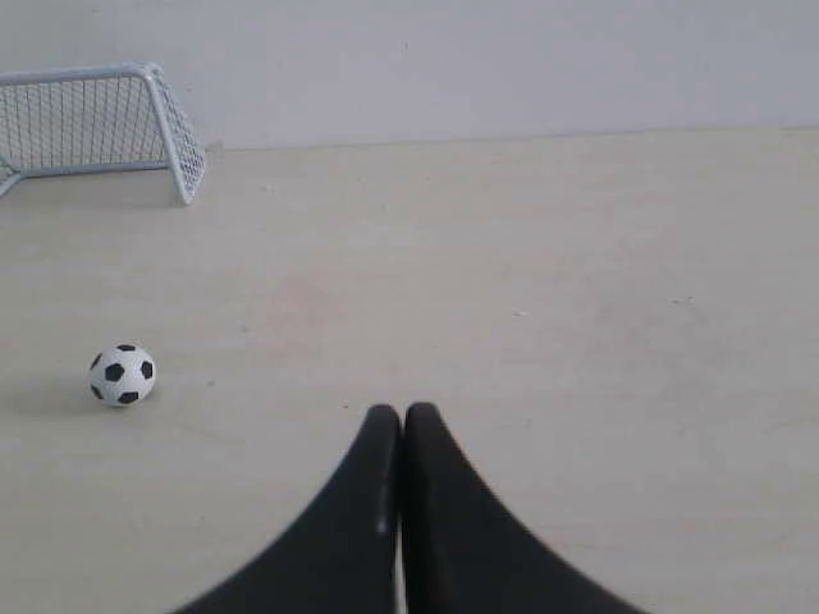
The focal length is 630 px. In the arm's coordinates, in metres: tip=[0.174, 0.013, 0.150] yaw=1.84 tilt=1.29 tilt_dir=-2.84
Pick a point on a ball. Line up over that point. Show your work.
Ball: pixel (122, 374)
Where the gripper would land: below the image
Error right in the image ≈ -0.169 m
Error up in the image ≈ 0.176 m
Image right, in the arm's axes = (cos(yaw), sin(yaw)) = (cos(1.84), sin(1.84)) = (-0.266, 0.964)
Image up, in the arm's axes = (-sin(yaw), cos(yaw)) = (-0.964, -0.266)
Move = error right × image right + error up × image up = -0.169 × (-0.266, 0.964) + 0.176 × (-0.964, -0.266) = (-0.125, -0.210) m
Target = tip + move = (0.174, 0.013) + (-0.125, -0.210) = (0.049, -0.197) m
Distance to move = √((-0.125)² + (-0.210)²) = 0.244 m
Lined up before moving (within 0.02 m)? 0.244 ≥ 0.02, so no
